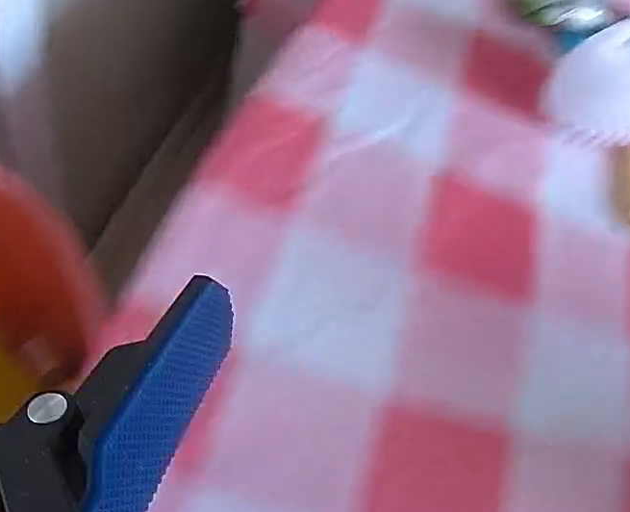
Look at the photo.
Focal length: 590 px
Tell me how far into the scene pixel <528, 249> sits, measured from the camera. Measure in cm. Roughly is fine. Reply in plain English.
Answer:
The camera is separated from pixel <528, 249> by 26cm.
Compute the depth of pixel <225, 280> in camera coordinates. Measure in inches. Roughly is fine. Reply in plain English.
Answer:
The depth of pixel <225, 280> is 9in.
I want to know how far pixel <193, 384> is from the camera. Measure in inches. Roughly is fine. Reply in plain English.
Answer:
Looking through the camera, pixel <193, 384> is about 4in away.
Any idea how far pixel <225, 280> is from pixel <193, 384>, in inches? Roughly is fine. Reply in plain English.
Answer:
The real-world distance between pixel <225, 280> and pixel <193, 384> is approximately 5in.
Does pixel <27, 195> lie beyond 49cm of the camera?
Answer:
No
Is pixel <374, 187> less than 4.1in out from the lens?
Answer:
No
